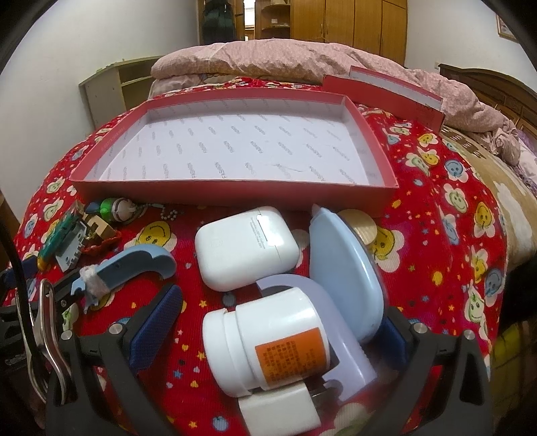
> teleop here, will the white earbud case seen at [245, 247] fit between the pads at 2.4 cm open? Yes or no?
No
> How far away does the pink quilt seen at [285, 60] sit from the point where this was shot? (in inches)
About 22.2 in.
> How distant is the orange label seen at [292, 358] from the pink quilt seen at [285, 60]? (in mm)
About 813 mm apart.
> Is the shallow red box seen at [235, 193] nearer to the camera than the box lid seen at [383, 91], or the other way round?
The shallow red box is closer to the camera.
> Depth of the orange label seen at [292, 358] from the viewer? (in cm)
6.1 cm from the camera.
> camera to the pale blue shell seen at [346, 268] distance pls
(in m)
The pale blue shell seen at [346, 268] sits about 0.090 m away.
